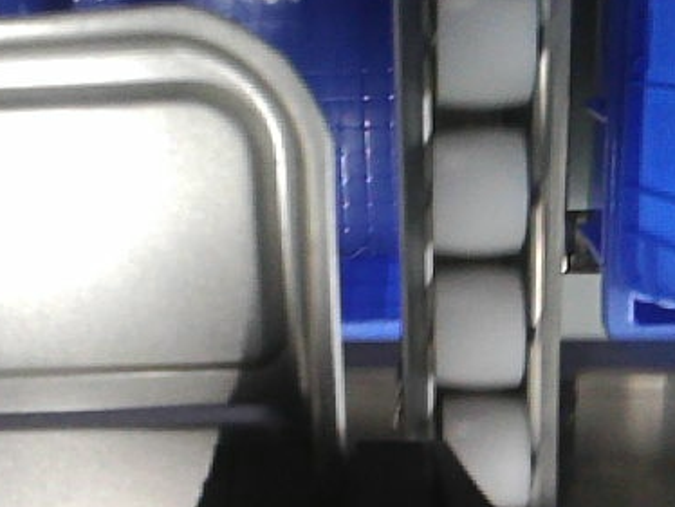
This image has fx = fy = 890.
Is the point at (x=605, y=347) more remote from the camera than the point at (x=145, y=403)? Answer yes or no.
Yes
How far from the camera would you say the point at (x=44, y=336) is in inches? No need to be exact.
About 5 inches
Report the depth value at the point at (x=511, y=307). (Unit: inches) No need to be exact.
About 9 inches
